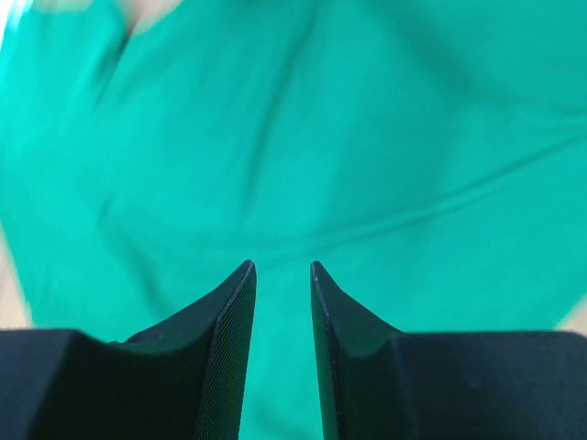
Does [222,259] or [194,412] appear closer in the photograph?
[194,412]

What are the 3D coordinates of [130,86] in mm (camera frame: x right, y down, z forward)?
(-153, -128, 329)

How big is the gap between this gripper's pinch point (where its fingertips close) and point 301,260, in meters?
0.158

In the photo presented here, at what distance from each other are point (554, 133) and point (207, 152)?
290 millimetres

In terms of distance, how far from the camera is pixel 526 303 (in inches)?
11.26

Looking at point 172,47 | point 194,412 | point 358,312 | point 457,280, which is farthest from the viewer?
point 172,47

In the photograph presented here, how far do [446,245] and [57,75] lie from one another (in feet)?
1.271

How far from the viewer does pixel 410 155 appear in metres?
0.300

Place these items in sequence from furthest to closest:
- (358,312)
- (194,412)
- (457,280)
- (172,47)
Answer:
(172,47), (457,280), (358,312), (194,412)

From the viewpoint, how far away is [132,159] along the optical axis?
1.071 feet

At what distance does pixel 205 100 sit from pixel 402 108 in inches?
6.77

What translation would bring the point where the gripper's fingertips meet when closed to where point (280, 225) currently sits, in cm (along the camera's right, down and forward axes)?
(-0.8, -1.6, 16.0)

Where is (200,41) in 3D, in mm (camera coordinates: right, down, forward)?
(-87, -167, 323)

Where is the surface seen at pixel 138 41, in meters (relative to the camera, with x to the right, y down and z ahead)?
(-0.146, -0.170, 0.330)

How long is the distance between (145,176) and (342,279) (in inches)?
7.82

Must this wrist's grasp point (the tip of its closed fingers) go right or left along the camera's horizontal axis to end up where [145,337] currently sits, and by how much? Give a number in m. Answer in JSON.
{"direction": "left", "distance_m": 0.025}

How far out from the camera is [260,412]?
0.306 meters

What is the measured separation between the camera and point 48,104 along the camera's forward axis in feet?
1.107

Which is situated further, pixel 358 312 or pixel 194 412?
pixel 358 312

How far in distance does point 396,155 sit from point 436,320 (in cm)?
14.0

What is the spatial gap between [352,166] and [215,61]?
6.11 inches

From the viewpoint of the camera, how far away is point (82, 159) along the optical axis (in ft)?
1.089

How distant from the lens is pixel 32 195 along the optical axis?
33.6cm

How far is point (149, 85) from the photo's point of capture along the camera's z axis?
32.7 centimetres

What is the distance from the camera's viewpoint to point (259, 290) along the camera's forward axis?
1.016 feet

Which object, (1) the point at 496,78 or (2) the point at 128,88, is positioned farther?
(2) the point at 128,88

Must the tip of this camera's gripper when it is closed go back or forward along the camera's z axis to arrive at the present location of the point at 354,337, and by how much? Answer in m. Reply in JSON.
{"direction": "back", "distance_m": 0.077}
